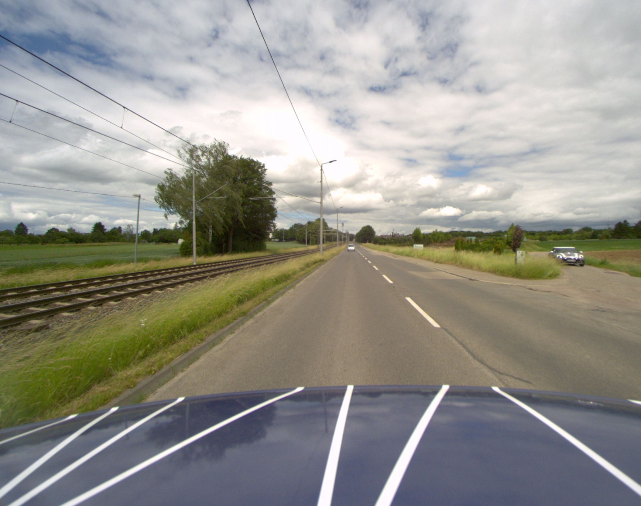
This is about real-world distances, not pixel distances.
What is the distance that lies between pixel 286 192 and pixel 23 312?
19.5 m

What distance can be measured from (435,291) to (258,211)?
45.8 meters

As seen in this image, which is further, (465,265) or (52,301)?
(465,265)

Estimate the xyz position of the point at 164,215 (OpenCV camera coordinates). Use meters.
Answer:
(-21.58, -5.33, 42.24)

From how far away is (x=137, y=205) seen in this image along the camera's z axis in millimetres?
22954

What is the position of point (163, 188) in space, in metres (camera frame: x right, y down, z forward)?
(-20.97, -8.83, 40.71)

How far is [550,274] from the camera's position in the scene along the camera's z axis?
38.8 feet

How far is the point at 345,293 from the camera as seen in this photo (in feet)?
30.7

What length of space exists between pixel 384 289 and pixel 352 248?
54356 mm

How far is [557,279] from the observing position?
11.9 meters

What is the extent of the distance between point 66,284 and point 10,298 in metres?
2.09

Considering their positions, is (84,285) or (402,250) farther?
(402,250)

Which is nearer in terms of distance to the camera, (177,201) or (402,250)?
(177,201)

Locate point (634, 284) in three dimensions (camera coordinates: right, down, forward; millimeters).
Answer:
(12525, 1261, 9952)

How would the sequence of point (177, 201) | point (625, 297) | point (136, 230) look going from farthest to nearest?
1. point (177, 201)
2. point (136, 230)
3. point (625, 297)

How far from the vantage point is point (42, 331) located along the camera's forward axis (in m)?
6.73

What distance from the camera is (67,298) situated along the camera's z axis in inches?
412

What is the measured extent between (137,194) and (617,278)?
29.9 meters

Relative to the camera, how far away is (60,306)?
9.42m

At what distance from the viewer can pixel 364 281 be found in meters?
12.2

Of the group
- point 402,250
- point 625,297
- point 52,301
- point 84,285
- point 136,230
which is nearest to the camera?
point 625,297

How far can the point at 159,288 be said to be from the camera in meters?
12.8

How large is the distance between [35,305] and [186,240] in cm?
3027
